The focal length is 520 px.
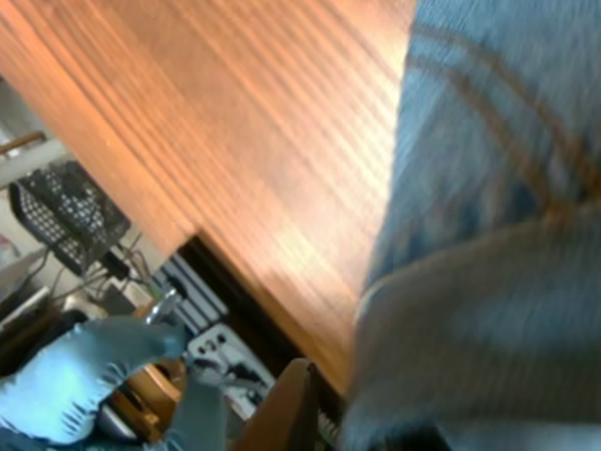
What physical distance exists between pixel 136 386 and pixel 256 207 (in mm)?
1069

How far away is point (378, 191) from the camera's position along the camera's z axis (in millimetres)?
232

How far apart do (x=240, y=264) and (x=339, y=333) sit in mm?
76

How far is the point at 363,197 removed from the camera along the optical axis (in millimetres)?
240

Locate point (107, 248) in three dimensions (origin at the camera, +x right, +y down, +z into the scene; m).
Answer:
(-0.803, 0.095, 2.257)

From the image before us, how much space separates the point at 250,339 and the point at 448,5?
0.23 m

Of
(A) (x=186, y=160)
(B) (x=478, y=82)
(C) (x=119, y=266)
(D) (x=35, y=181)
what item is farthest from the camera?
(C) (x=119, y=266)

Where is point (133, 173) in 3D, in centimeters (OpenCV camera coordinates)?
(-10.9, -3.5, 35.1)

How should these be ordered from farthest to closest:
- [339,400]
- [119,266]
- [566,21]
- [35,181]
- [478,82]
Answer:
[119,266] → [35,181] → [339,400] → [478,82] → [566,21]

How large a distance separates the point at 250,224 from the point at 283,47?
4.57 inches

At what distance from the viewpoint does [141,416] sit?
1.21 metres

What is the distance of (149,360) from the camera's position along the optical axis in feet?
3.95

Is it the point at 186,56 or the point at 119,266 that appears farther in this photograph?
the point at 119,266

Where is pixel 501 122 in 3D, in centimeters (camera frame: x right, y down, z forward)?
(6.9, -3.5, 17.2)

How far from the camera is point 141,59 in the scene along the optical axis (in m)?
0.28

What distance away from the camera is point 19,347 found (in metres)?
1.22

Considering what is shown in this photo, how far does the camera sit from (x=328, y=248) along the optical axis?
0.28m

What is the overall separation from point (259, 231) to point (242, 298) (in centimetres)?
6.7

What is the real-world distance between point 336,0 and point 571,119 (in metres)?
0.10

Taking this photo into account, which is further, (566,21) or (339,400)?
(339,400)

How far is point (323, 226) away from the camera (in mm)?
267

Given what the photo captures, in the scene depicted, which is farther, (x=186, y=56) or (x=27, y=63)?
(x=27, y=63)

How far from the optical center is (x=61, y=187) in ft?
7.00
